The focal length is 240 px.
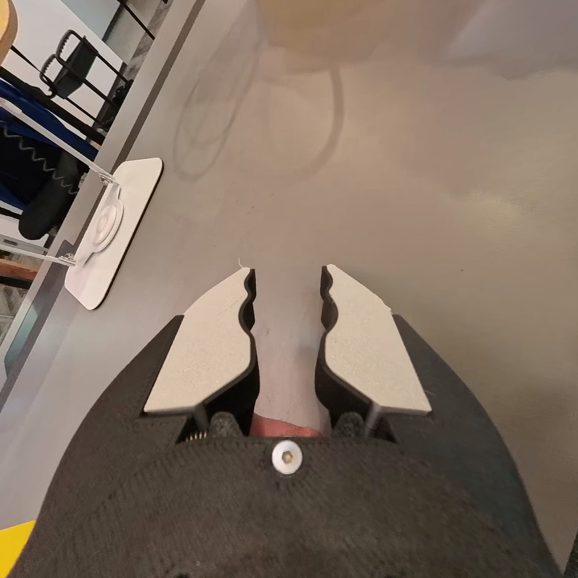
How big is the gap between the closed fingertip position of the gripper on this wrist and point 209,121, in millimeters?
267

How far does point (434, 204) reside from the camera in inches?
5.28

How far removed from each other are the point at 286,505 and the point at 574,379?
0.385ft

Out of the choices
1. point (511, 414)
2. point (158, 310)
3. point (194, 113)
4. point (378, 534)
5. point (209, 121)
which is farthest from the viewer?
point (194, 113)

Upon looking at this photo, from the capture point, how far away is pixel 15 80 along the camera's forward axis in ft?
4.088

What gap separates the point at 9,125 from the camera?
42.53 inches

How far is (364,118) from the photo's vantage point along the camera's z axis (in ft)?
0.576

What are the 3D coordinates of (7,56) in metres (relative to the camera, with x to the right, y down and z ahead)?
(-3.084, -2.546, 2.658)

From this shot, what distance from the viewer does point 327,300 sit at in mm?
102

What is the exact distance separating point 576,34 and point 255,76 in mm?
260

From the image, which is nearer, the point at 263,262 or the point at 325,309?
the point at 325,309

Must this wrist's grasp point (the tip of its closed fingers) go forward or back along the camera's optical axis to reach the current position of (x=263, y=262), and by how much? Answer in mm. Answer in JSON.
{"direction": "forward", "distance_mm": 45}

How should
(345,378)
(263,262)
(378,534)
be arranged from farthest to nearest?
(263,262)
(345,378)
(378,534)

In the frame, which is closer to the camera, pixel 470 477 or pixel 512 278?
pixel 470 477

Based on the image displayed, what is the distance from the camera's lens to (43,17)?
9.313 feet

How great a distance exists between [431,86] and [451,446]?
201 mm

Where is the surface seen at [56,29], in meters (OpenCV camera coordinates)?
(-2.821, -3.146, 2.938)

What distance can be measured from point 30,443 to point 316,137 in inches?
19.04

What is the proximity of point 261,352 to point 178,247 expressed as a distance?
0.158 meters

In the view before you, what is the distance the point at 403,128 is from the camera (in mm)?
157

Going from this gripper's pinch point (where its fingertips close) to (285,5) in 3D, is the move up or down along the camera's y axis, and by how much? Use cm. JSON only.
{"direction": "up", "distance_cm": 31.5}

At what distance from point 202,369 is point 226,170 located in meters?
0.233

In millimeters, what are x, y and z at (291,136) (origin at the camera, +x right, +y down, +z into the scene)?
(2, -133, 212)

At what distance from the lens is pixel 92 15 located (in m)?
3.501

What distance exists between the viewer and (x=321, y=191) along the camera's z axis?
0.583 ft

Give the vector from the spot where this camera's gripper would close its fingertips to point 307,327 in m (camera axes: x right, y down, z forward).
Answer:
(0.012, 0.035, 0.010)

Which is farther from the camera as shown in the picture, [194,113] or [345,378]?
[194,113]
